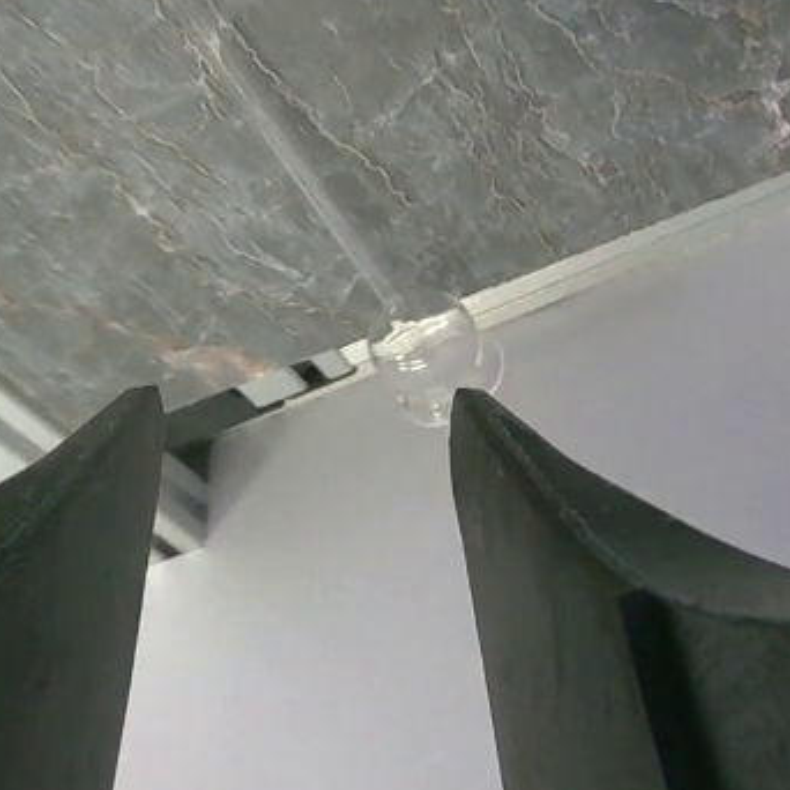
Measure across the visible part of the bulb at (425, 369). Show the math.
True span ≈ 3.4 cm
Edges: (394, 390), (481, 333)
Apparent span = √((481 − 394)² + (390 − 333)²) = 104 px
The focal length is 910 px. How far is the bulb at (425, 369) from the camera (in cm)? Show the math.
Distance from the camera = focal length × true span ÷ apparent span = 910 × 3.4 ÷ 104 = 29.8 cm
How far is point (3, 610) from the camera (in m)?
0.074
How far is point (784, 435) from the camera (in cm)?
24.5
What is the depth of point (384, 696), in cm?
26.5
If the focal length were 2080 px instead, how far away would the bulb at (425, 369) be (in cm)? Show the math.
Distance from the camera = focal length × true span ÷ apparent span = 2080 × 3.4 ÷ 104 = 68.0 cm
